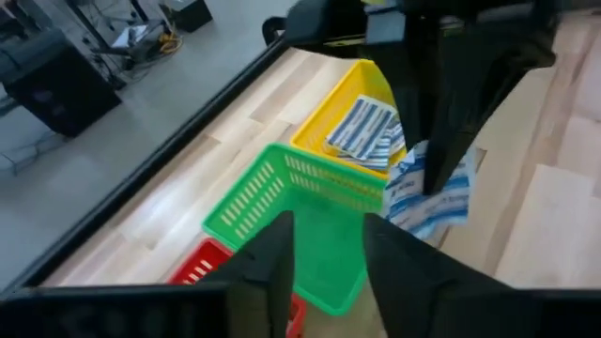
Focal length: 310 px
Pixel (82,80) vs the yellow bin at pixel (340,99): is the first one farther from the camera? True or false? true
How far off is the yellow bin at pixel (340,99) from pixel (392,196) (mm)? Leave out the unit. 234
I want to know how far pixel (392,196) is from the camera. Report lengths in mm. Leave out the unit. 140
What's the distance to pixel (264,82) from the camera position (mm)? Leave out the unit. 499
Pixel (23,161) is how far from the camera (mm)? Leave out the unit. 2338
What distance separates pixel (423,188) from the camera (mm)? Leave out the unit. 149
Depth reading at pixel (263,201) (mm)? Leave out the unit. 323
